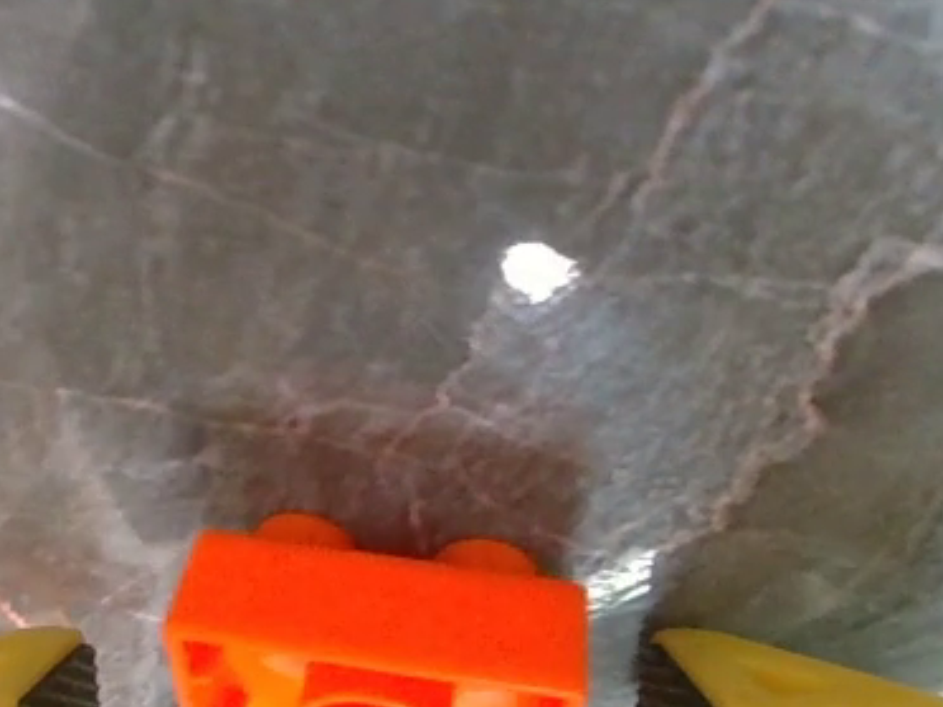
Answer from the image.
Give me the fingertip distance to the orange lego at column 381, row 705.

1.4 centimetres.

